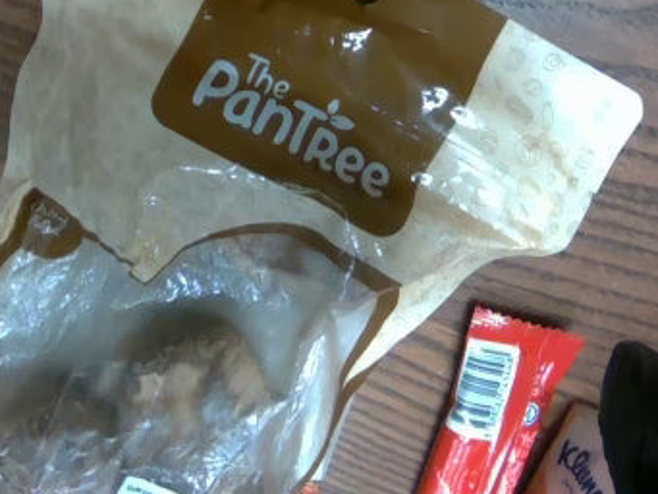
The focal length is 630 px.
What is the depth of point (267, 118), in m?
0.154
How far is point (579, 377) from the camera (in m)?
0.198
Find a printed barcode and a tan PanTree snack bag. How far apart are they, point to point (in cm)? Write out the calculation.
Printed barcode: pixel (489, 363), depth ≈ 18.9 cm
Tan PanTree snack bag: pixel (305, 136), depth ≈ 15.4 cm
Gap across the image ≈ 8.9 cm
Depth gap = 18.9 − 15.4 = 3.5 cm
Total distance = √(gap across the image² + depth gap²) = √(8.9² + 3.5²) = 9.6 cm
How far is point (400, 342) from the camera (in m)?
0.199
